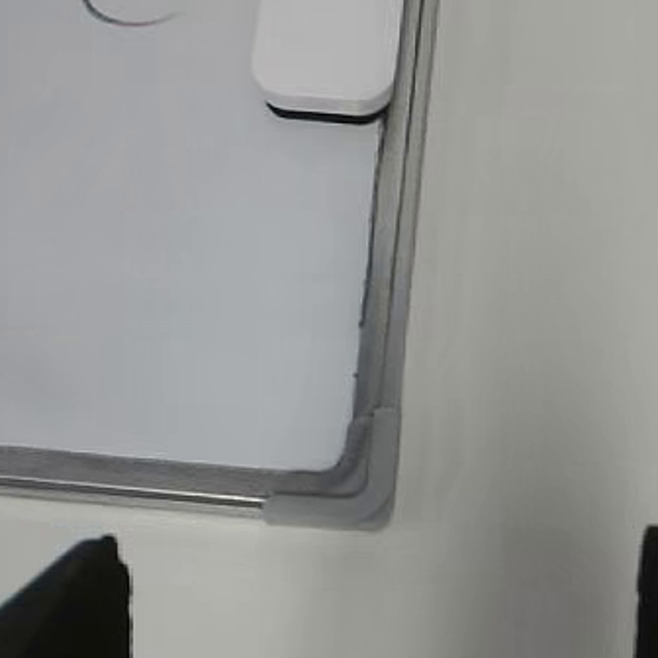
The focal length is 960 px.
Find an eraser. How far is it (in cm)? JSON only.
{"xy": [329, 32], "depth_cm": 42.0}
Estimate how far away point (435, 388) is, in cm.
39.0
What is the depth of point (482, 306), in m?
0.402
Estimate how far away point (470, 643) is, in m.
0.356
